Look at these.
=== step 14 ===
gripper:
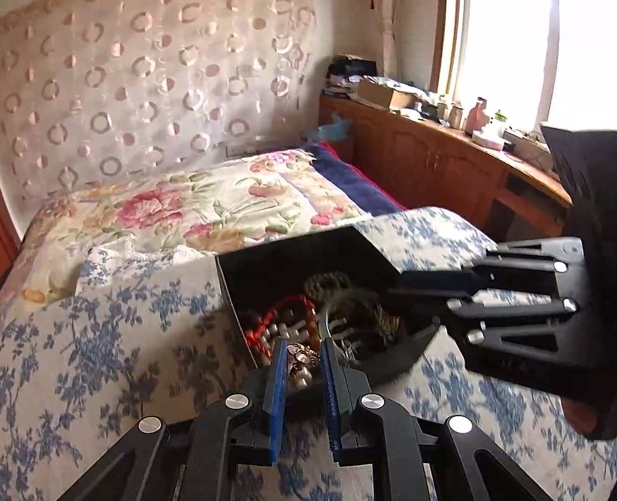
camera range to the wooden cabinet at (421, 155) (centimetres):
143.0
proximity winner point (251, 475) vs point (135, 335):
point (251, 475)
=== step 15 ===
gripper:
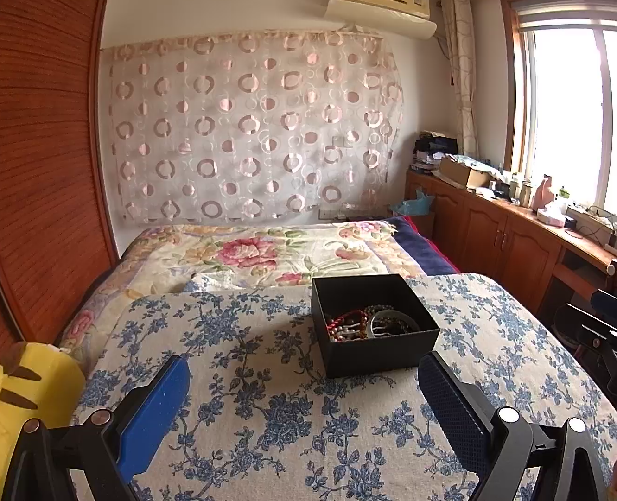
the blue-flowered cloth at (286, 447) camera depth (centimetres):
21.2
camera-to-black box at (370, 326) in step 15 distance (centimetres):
32.5
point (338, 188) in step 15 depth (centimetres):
222.6
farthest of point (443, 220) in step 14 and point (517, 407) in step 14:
point (443, 220) in step 14
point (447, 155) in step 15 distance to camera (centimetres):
180.6
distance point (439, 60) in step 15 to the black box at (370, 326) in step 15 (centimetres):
262.4
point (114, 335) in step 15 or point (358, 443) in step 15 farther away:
point (114, 335) in step 15
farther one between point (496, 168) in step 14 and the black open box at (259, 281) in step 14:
point (496, 168) in step 14
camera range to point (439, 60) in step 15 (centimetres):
190.7
